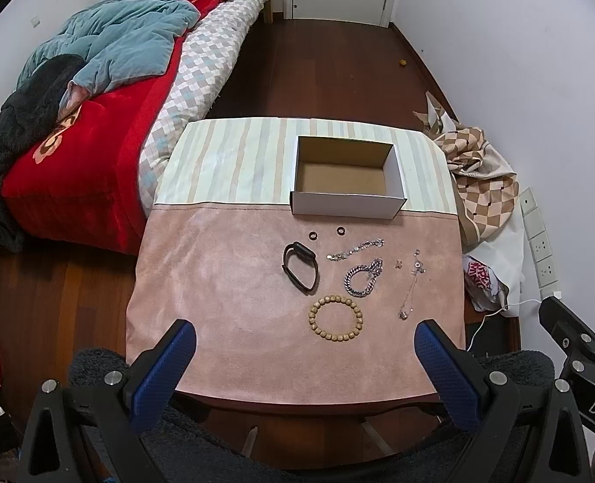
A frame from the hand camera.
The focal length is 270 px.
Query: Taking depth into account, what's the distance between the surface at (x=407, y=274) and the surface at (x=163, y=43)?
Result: The distance is about 87.1 centimeters.
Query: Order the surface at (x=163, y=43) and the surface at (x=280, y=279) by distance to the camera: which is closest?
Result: The surface at (x=280, y=279), I think.
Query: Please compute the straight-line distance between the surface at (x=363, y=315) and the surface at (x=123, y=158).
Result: Around 52.6 centimeters.
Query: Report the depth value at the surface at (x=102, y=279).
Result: It's 80.4 centimeters away.
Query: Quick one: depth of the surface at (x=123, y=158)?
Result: About 42.9 centimeters from the camera.
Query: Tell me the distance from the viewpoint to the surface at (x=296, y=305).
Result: Maybe 37.9 centimeters.
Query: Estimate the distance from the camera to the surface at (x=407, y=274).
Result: I'd say 39.9 centimeters.
